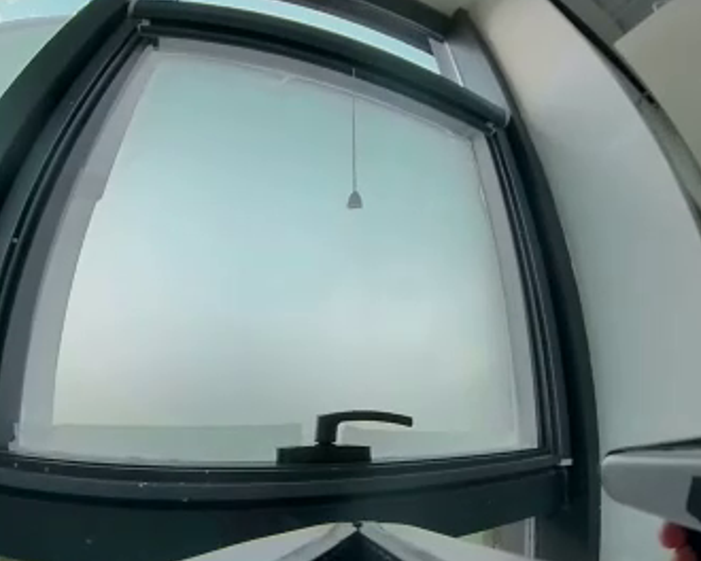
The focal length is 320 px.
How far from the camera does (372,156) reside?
65.1 centimetres

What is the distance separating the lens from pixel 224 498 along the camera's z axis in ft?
0.815

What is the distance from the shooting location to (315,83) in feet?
2.279

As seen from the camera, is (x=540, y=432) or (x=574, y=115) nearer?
(x=540, y=432)

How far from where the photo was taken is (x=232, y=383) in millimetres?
365

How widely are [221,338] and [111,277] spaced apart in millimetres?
168

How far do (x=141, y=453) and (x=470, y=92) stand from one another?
0.954 metres

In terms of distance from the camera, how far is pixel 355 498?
0.297 meters

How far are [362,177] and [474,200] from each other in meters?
0.284

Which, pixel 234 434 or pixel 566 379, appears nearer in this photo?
pixel 234 434

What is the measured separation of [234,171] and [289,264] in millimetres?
185

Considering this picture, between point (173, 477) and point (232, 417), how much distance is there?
107 mm

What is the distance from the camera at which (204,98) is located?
1.841 ft

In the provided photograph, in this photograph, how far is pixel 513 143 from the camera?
0.750 metres

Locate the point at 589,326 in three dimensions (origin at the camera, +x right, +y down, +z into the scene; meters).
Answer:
(0.443, 0.061, 0.516)

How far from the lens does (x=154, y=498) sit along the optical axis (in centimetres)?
22.5

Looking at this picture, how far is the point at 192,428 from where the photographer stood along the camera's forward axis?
323 millimetres

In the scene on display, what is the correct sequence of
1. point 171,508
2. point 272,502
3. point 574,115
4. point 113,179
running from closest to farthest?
point 171,508 < point 272,502 < point 113,179 < point 574,115

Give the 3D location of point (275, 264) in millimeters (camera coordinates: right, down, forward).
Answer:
(-106, -25, 462)

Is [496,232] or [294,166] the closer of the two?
[294,166]

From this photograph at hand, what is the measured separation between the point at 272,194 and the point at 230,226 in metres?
0.092

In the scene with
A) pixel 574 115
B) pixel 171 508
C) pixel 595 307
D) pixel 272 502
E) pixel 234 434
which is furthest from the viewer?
pixel 574 115

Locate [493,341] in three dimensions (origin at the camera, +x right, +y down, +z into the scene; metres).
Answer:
(0.271, 0.104, 0.570)
